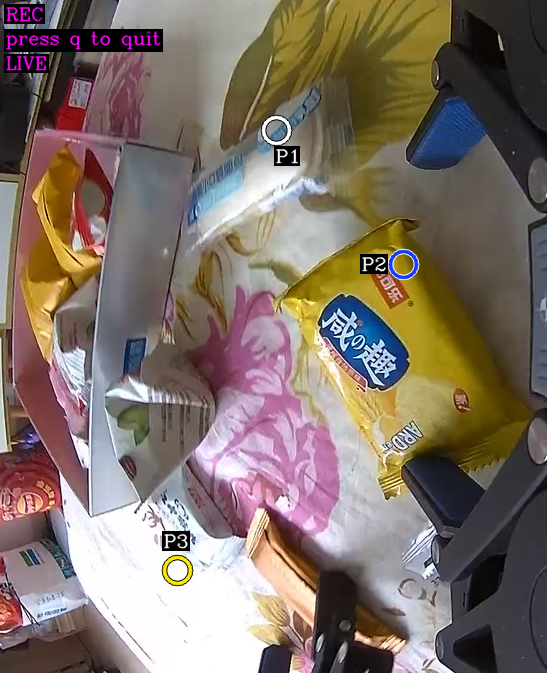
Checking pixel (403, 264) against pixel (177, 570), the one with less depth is pixel (403, 264).
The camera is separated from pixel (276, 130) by 166 mm.
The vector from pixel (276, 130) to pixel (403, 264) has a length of 81 mm.
